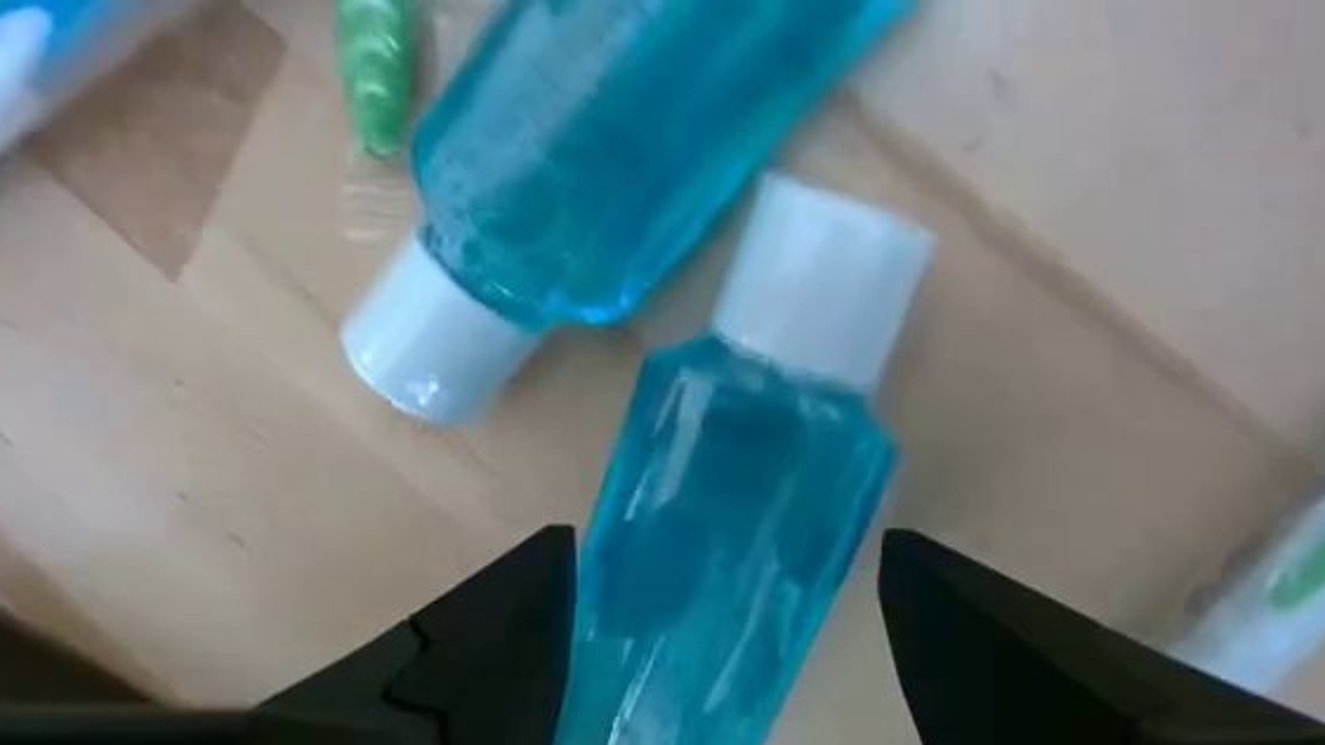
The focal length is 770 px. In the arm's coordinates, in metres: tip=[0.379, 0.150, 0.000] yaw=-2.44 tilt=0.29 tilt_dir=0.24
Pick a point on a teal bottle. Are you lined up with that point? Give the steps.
Teal bottle: pixel (715, 555)
Going straight down, the gripper lands at: (730, 557)
Gap right in the picture ≈ -0.001 m
Gap up in the picture ≈ 0.002 m
Picture right, in the arm's axes = (cos(yaw), sin(yaw)) = (cos(-2.44), sin(-2.44)) = (-0.764, -0.645)
Picture up, in the arm's axes = (-sin(yaw), cos(yaw)) = (0.645, -0.764)
Move = gap right × picture right + gap up × picture up = -0.001 × (-0.764, -0.645) + 0.002 × (0.645, -0.764) = (0.002, -0.001) m
Target = tip + move = (0.379, 0.150) + (0.002, -0.001) = (0.381, 0.149) m
Length of the move = √(0.002² + (-0.001)²) = 0.002 m
Lined up (within 0.02 m)? 0.002 < 0.02, so yes
